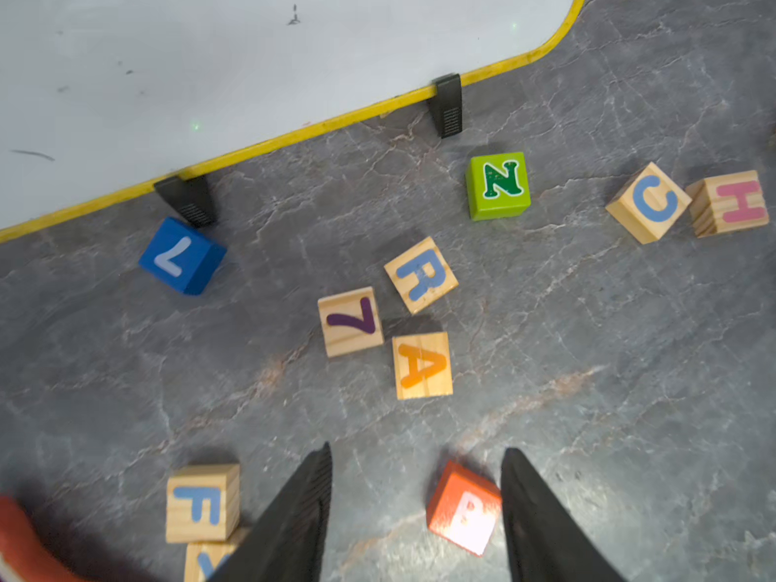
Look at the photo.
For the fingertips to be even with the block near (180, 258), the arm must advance 0.099 m.
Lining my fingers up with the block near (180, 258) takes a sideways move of 0.118 m to the left.
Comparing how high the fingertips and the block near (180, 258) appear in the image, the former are lower.
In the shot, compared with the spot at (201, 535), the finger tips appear higher.
